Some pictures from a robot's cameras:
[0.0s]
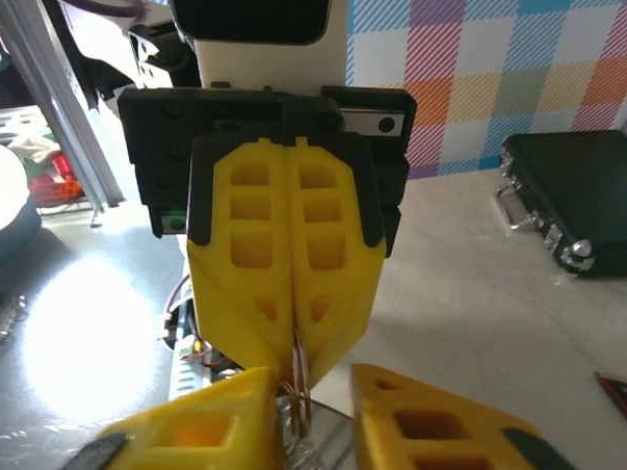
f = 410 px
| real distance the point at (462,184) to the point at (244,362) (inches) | 28.0 |
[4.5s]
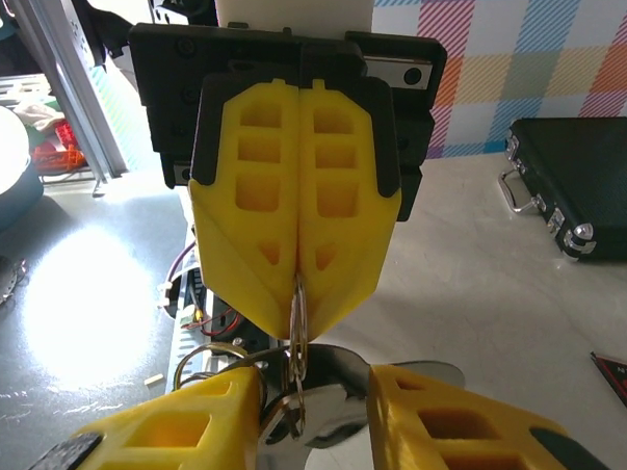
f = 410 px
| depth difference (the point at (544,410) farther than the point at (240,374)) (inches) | 13.4 |
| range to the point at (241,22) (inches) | 5.3 |
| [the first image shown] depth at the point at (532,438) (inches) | 2.4 |
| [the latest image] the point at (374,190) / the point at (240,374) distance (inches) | 2.0 |
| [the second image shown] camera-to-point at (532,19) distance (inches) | 26.0 |
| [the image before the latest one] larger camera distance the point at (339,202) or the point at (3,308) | point at (3,308) |
